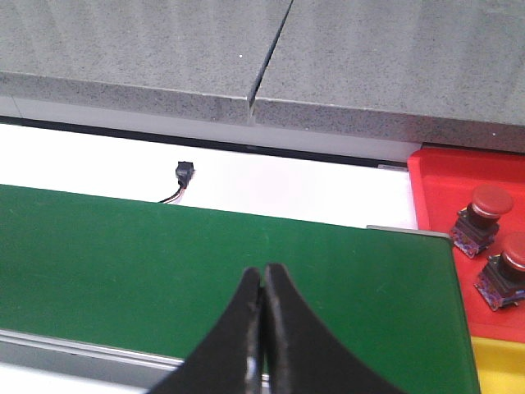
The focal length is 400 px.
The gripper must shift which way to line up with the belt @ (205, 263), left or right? left
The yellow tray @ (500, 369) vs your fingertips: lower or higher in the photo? lower
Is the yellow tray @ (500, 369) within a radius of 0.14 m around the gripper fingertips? no
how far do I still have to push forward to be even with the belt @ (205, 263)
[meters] ~0.210 m
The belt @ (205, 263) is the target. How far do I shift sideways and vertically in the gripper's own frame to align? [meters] left: 0.052 m; down: 0.115 m
